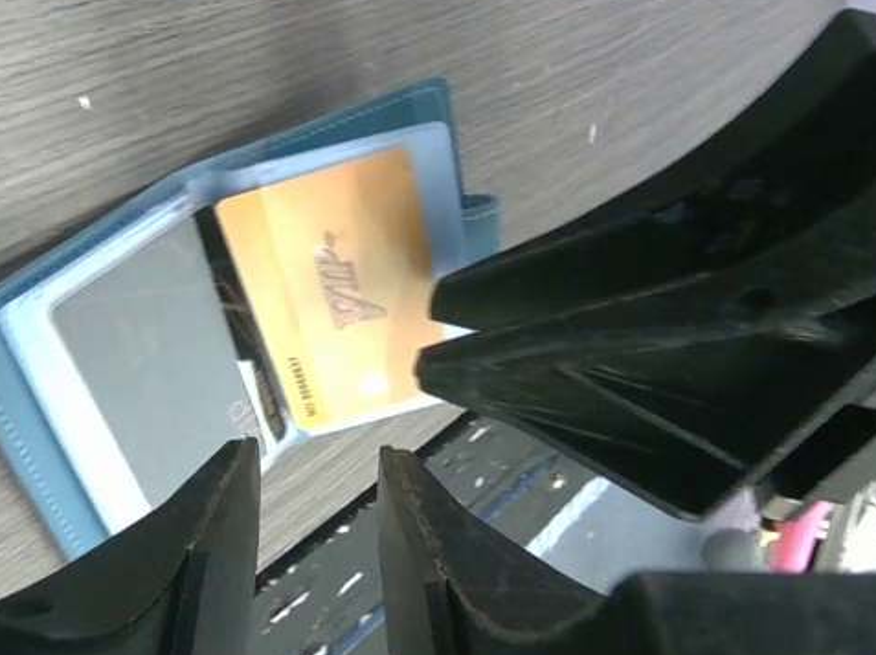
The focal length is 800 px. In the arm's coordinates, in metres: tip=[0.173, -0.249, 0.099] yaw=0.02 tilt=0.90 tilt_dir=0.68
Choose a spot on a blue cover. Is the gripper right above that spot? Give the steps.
Blue cover: at (412, 107)
Going straight down, the gripper lands at: (105, 355)
Error right in the image ~ 0.083 m
Error up in the image ~ 0.057 m
Image right, in the arm's axes = (cos(yaw), sin(yaw)) = (cos(0.02), sin(0.02)) = (1.000, 0.020)
Image up, in the arm's axes = (-sin(yaw), cos(yaw)) = (-0.020, 1.000)
Move = error right * image right + error up * image up = 0.083 * (1.000, 0.020) + 0.057 * (-0.020, 1.000) = (0.082, 0.059) m
Target = tip + move = (0.173, -0.249) + (0.082, 0.059) = (0.255, -0.190) m
Length of the move = sqrt(0.082**2 + 0.059**2) = 0.101 m
Lined up (within 0.02 m)? 0.101 >= 0.02, so no
